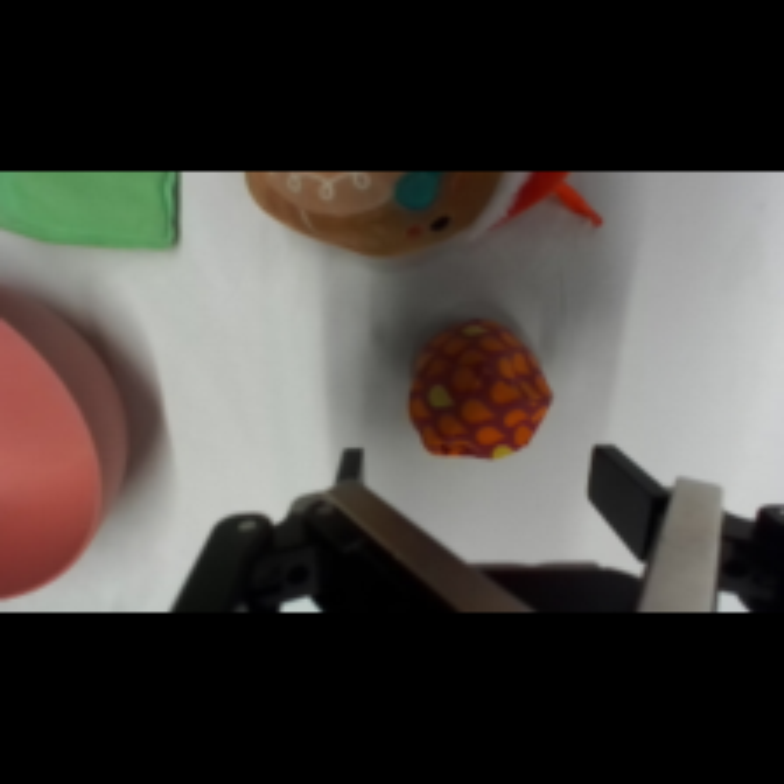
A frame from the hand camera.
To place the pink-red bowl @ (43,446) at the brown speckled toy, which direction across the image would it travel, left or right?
Right
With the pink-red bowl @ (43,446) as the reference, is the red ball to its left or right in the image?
Right
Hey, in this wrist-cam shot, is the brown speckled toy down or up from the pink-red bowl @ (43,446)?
Up
